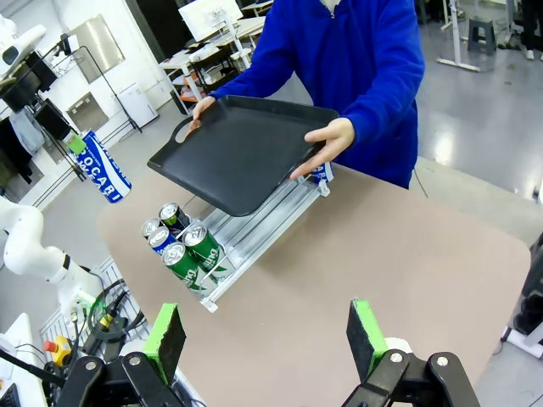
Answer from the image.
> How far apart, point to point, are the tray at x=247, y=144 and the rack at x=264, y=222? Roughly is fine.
19 cm.
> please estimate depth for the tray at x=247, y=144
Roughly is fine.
64 cm.
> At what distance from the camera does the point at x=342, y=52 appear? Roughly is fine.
67 cm.
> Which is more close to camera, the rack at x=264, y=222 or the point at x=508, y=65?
The rack at x=264, y=222.
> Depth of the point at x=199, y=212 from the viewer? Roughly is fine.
82 cm.
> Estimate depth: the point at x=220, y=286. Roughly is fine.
62 cm.
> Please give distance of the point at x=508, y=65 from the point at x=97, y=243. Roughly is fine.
451 cm.
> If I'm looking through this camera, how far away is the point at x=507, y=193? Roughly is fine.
148 cm.
